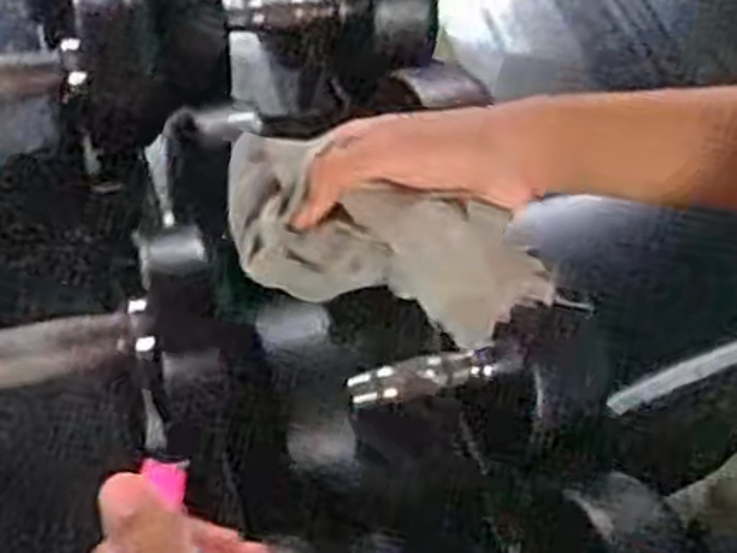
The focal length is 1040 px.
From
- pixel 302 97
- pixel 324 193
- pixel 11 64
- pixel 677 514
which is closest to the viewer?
pixel 324 193

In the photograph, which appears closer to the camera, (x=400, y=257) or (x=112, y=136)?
(x=400, y=257)

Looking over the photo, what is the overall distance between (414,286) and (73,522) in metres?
0.296

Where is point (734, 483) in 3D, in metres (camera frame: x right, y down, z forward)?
(0.280, 0.158, 0.801)

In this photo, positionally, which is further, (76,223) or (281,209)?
(76,223)

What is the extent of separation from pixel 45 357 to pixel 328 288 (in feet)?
0.683

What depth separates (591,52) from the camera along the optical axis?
178.1 centimetres

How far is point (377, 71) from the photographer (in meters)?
1.077

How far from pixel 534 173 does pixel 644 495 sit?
411 mm

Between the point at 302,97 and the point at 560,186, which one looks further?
the point at 302,97

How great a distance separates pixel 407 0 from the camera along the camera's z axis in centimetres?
102.8

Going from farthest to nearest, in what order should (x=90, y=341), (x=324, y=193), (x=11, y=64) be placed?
(x=11, y=64) → (x=90, y=341) → (x=324, y=193)

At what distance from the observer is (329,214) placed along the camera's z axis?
0.483 m

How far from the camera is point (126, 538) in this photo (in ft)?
1.085

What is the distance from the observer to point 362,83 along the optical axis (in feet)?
3.564

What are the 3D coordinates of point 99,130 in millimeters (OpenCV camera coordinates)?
(-192, -104, 737)

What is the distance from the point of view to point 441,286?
502 millimetres

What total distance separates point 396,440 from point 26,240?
0.330m

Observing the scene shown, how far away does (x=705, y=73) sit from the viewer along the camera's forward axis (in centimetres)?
184.6

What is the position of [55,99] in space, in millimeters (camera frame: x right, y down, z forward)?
(-217, -123, 719)

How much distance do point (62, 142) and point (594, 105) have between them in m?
0.401

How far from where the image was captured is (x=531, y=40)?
1789mm

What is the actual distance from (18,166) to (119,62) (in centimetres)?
10.1
